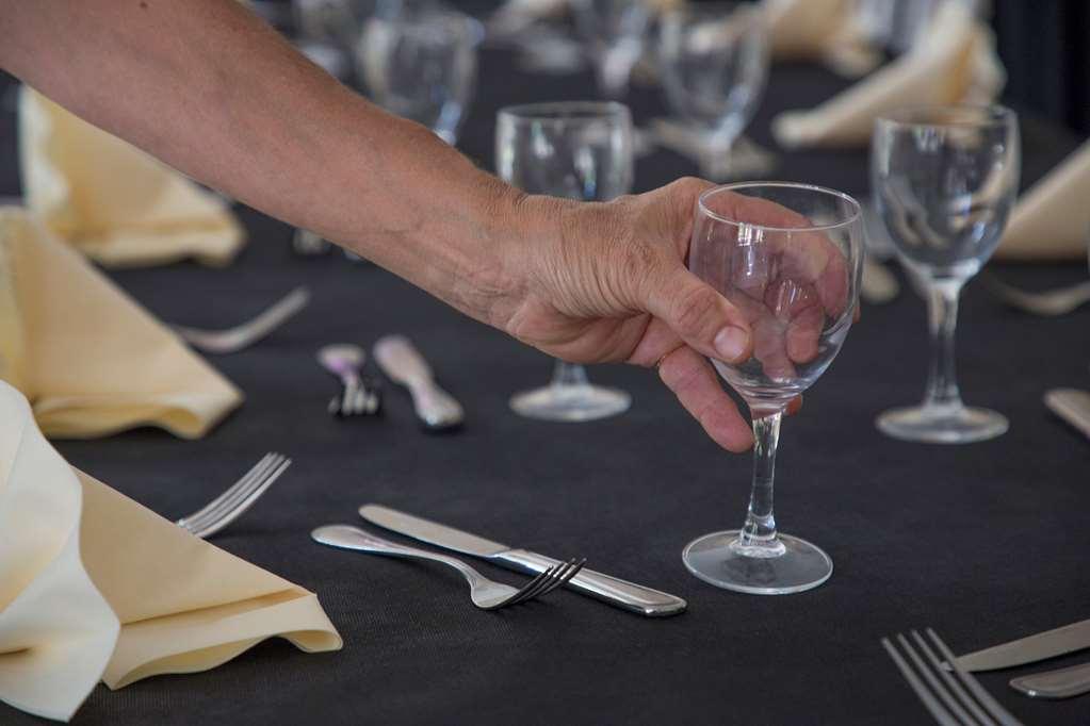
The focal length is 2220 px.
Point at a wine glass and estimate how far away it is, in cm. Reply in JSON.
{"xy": [787, 355], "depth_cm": 85.3}
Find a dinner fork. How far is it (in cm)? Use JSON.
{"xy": [476, 579], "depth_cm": 86.3}
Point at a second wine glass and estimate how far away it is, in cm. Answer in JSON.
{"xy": [568, 174], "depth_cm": 109.8}
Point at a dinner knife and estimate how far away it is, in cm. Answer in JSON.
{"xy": [526, 563], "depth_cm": 87.4}
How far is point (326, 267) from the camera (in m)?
1.389
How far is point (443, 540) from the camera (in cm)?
90.4
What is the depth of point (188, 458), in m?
1.028
